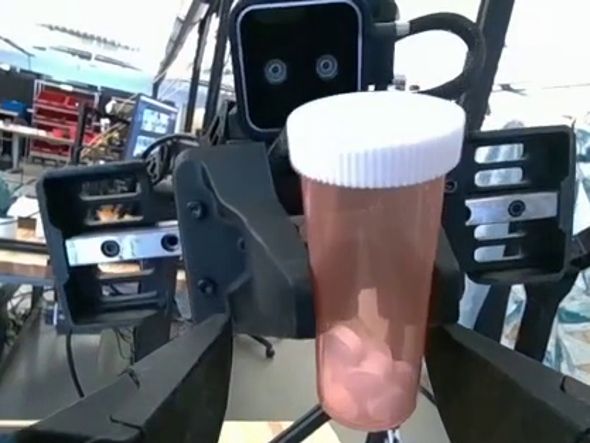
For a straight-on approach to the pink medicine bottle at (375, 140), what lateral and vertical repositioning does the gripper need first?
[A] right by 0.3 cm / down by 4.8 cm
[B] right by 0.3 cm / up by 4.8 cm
B
